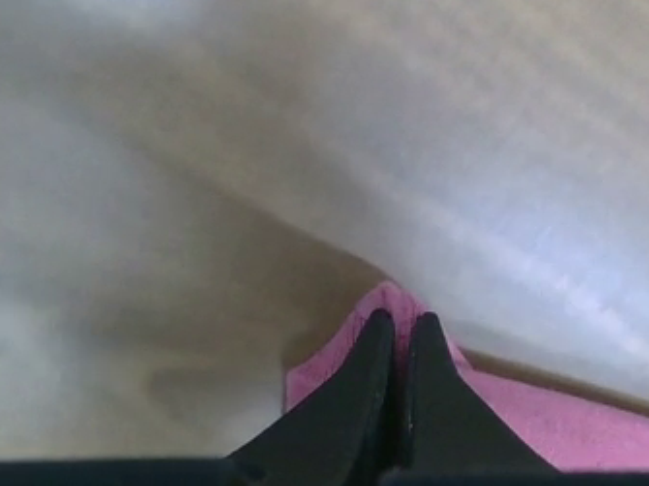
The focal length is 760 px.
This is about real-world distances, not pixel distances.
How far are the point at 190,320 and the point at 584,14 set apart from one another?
103 mm

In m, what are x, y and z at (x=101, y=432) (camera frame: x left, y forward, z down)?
(0.044, 0.160, 0.038)

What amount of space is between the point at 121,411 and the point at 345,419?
8.0cm

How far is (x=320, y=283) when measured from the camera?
0.159 meters

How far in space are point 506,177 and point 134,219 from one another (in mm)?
76

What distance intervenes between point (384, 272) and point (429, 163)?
25 mm

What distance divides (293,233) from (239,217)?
0.44 inches

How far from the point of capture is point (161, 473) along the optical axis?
0.036 metres

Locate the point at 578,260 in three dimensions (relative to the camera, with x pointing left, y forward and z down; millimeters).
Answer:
(-57, 165, 4)

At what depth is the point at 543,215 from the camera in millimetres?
162

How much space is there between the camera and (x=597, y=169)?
0.528ft

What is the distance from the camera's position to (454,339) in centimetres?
16.5

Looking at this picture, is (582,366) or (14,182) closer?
(14,182)

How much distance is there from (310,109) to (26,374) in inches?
2.96

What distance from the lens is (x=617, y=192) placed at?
163mm

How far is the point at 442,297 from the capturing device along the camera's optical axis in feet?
0.534

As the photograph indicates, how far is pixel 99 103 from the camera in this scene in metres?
0.146

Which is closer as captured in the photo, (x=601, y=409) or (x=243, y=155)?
(x=243, y=155)

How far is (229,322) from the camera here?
158 millimetres

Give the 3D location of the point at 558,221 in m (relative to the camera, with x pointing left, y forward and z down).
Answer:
(-0.052, 0.163, -0.005)
